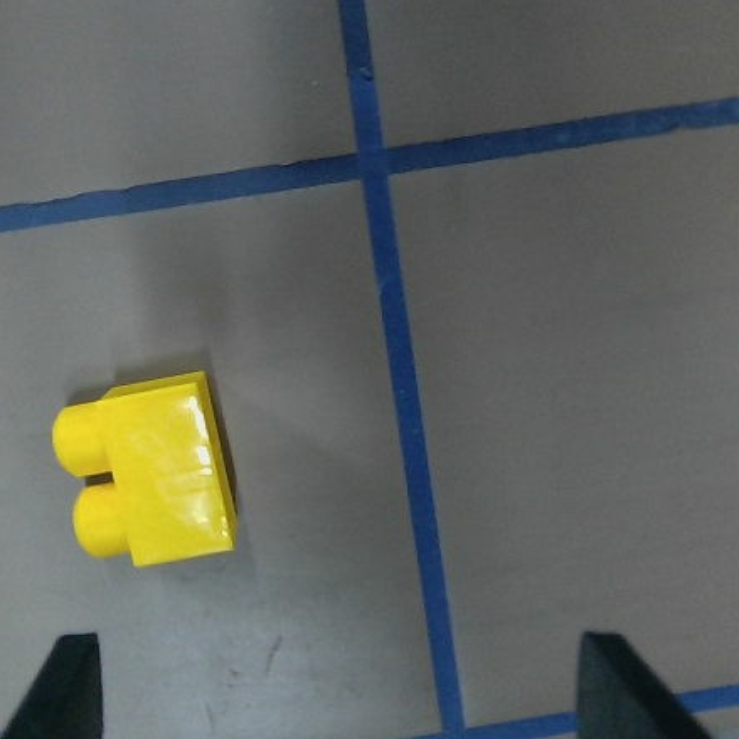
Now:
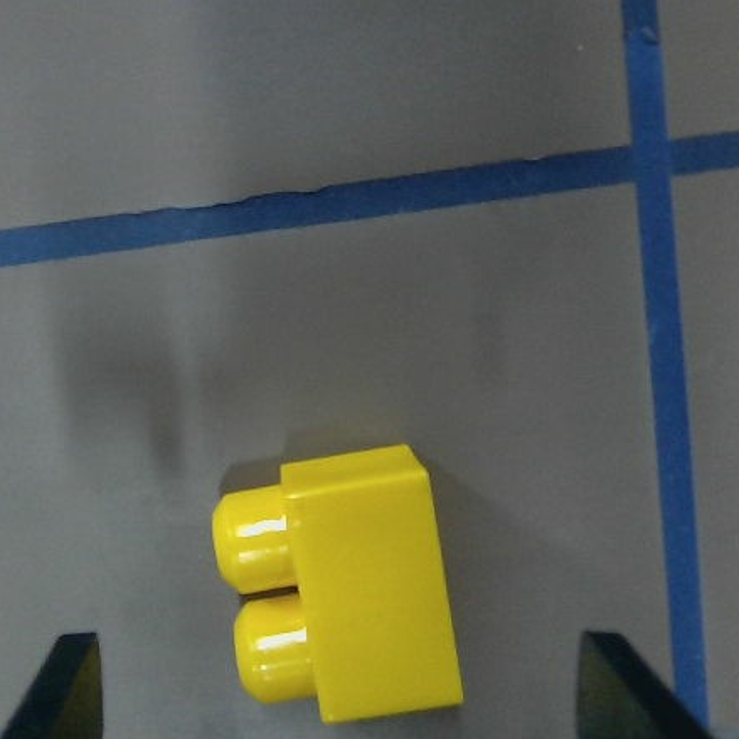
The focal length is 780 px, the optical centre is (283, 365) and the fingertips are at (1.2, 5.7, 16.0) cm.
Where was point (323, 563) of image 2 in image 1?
[129, 454]
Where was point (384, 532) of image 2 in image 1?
[172, 430]
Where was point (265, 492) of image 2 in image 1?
[89, 405]
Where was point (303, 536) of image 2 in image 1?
[114, 435]
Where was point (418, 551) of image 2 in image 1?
[197, 443]
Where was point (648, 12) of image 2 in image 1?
[365, 57]
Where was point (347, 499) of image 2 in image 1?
[145, 408]
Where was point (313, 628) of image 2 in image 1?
[124, 501]
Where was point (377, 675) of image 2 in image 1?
[172, 533]
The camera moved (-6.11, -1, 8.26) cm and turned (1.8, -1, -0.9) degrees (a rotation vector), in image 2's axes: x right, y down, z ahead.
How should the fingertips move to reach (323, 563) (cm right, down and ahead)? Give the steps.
Match in image 1: (129, 454)
Lens distortion: small
Without the rotation = (129, 454) rotated by (-1.8, 1, 0.9) degrees = (141, 476)
Parallax in x = 141 - 323 = -182 px
Pixels from centre = 141 - 283 = -142 px
Depth = (focal length · move right - pixels from centre · move ahead) / parallax = (780 · (-6.11) - (-142) · 8.26) / (-182) = (-4765.8 - (-1172.92)) / (-182) = -3592.88 / (-182) = 19.7 cm
Right of the camera = (x - centre x) · depth / focal length = (323 - 283) · 19.7 / 780 = 1.0 cm
Down from the camera = (y - centre y) · depth / focal length = (563 - 365) · 19.7 / 780 = 5.0 cm
From the fingertips = (right, down, depth) - fingertips = (1.0, 5.0, 19.7) - (1.2, 5.7, 16.0) = (-0.2, -0.7, 3.7) cm
Would closing now pinch that exact spot? no
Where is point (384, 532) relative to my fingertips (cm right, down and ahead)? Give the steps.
Match in image 1: (172, 430)
Lens distortion: small
Without the rotation = (172, 430) rotated by (-1.8, 1, 0.9) degrees = (184, 453)
Parallax in x = 184 - 384 = -200 px
Pixels from centre = 184 - 283 = -99 px
Depth = (focal length · move right - pixels from centre · move ahead) / parallax = (780 · (-6.11) - (-99) · 8.26) / (-200) = (-4765.8 - (-817.74)) / (-200) = -3948.06 / (-200) = 19.7 cm
Right of the camera = (x - centre x) · depth / focal length = (384 - 283) · 19.7 / 780 = 2.6 cm
Down from the camera = (y - centre y) · depth / focal length = (532 - 365) · 19.7 / 780 = 4.2 cm
From the fingertips = (right, down, depth) - fingertips = (2.6, 4.2, 19.7) - (1.2, 5.7, 16.0) = (1.4, -1.5, 3.7) cm
Would closing now pinch that exact spot? no
